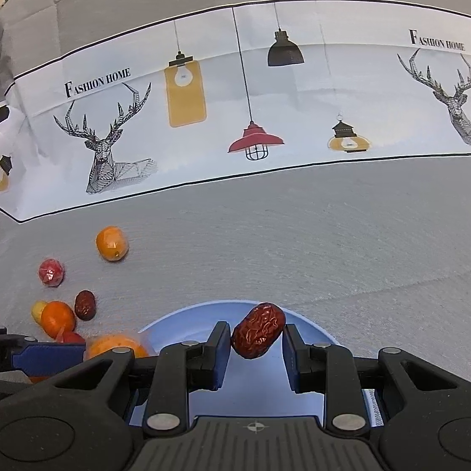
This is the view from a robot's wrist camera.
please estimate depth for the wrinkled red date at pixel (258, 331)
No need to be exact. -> The z-distance from the camera to the wrinkled red date at pixel (258, 331) is 14cm.
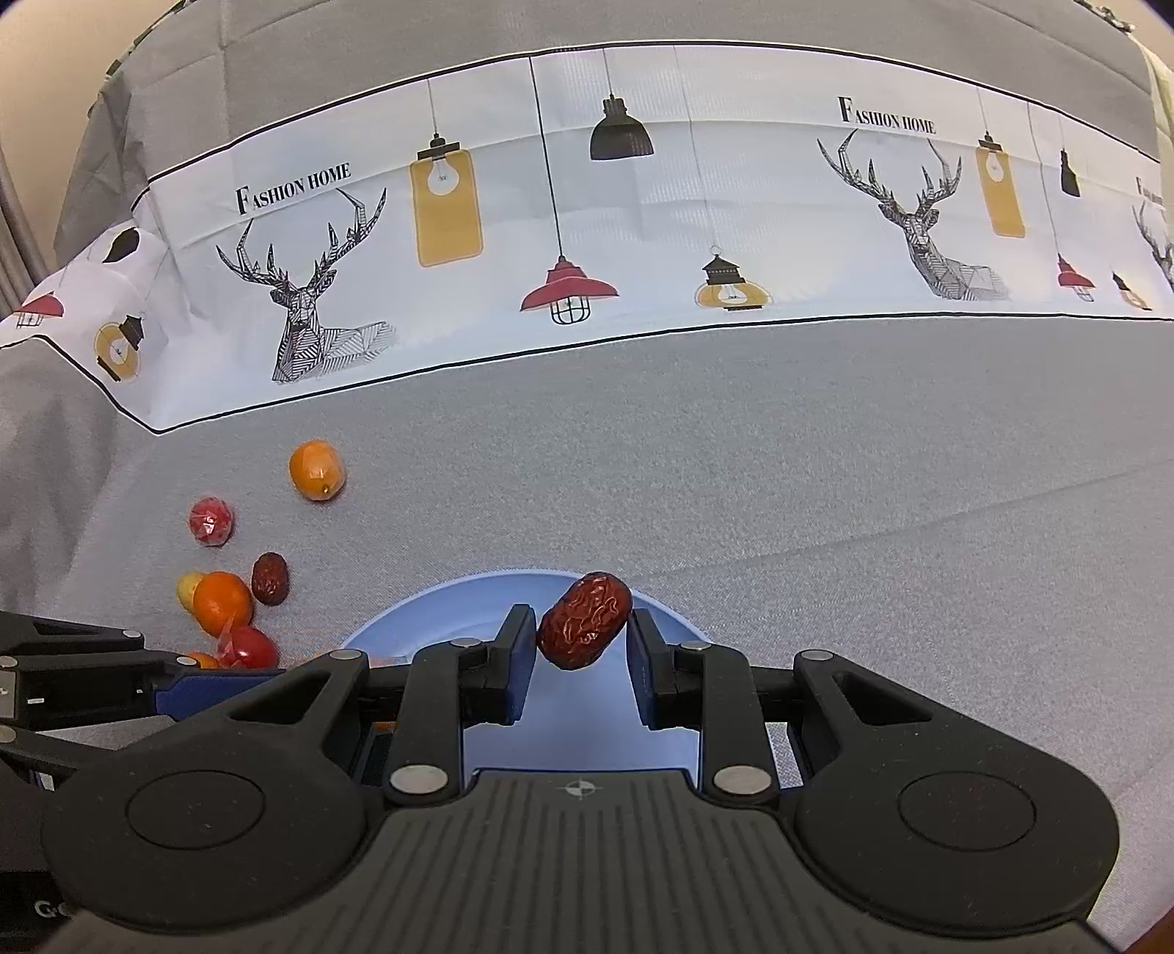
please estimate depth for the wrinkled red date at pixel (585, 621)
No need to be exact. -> The z-distance from the camera to the wrinkled red date at pixel (585, 621) is 14cm.
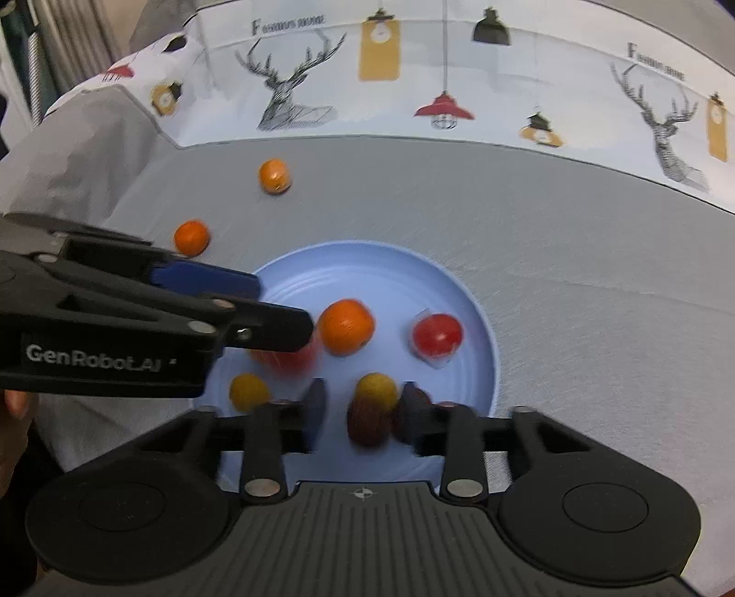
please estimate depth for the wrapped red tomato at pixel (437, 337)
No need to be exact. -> The z-distance from the camera to the wrapped red tomato at pixel (437, 337) is 21cm.
